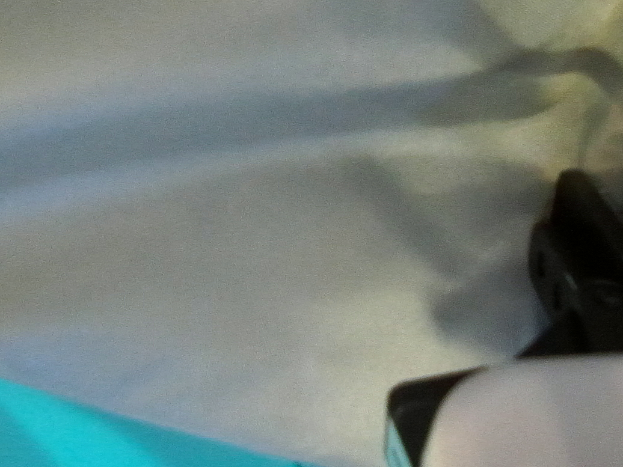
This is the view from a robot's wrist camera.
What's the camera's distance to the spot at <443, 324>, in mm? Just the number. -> 172
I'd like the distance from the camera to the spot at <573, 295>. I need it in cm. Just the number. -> 11.6
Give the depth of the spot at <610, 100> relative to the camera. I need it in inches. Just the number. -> 6.5
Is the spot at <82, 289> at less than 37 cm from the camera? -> yes
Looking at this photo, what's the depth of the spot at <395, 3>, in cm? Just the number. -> 16.2
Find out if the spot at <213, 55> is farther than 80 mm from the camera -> yes
